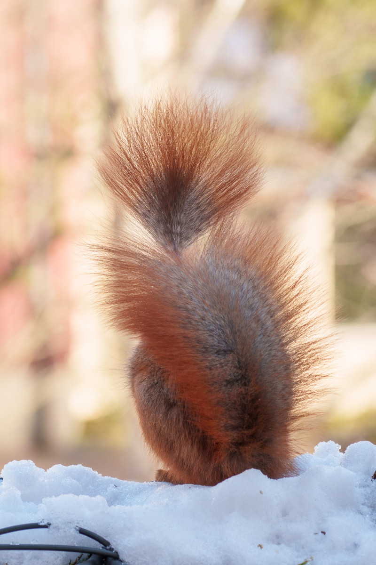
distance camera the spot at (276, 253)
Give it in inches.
19.1 in
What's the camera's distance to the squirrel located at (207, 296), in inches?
17.6 in
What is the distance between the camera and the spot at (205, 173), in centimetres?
48.0 cm
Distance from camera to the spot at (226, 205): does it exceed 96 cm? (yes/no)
no
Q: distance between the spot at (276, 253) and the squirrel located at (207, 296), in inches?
2.5 in
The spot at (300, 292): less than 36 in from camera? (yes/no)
yes
